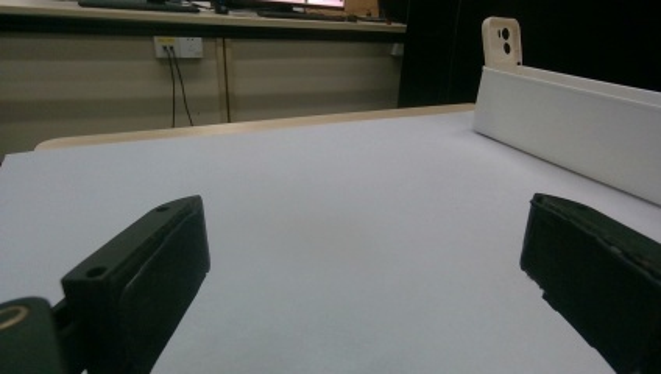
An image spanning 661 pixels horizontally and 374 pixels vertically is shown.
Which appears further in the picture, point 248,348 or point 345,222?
point 345,222

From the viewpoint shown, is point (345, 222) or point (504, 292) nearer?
point (504, 292)

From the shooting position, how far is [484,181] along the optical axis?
37.3 centimetres

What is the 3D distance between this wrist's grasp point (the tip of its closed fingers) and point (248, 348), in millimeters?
115

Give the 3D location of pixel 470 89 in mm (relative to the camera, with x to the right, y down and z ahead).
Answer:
(565, -399, 1372)

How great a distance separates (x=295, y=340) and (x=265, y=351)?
17mm

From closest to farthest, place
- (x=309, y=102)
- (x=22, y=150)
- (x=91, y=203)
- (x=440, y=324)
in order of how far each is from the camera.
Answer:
(x=440, y=324)
(x=91, y=203)
(x=22, y=150)
(x=309, y=102)

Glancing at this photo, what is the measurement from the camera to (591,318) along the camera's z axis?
0.245 feet

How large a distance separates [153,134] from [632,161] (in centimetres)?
57.7

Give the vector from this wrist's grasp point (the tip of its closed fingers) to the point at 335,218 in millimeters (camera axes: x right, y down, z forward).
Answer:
(-5, 19, 175)

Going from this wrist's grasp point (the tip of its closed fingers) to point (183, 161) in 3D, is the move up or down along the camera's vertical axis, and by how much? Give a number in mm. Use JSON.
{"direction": "up", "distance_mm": 35}

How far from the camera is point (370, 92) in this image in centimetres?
186.8

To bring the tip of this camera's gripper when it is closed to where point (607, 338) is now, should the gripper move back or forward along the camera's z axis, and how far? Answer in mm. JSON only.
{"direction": "back", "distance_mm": 42}

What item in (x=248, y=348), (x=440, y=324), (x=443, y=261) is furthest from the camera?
(x=443, y=261)

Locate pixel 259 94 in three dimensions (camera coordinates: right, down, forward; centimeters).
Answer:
(-33.1, -43.2, 156.6)

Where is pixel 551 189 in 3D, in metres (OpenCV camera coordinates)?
(0.241, 0.002, 0.369)

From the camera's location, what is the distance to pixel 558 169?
1.367ft

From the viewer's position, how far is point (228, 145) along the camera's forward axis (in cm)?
39.6

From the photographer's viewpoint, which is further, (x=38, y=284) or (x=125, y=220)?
(x=125, y=220)

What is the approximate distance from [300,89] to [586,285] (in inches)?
65.79

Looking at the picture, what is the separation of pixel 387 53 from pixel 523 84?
149.0cm

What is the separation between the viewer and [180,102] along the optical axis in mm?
1395

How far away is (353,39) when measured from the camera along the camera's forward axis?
50.56 inches

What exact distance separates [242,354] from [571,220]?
16.2 cm

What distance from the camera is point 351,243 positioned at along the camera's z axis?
262 mm

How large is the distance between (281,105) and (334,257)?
1493 mm

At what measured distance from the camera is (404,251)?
258mm
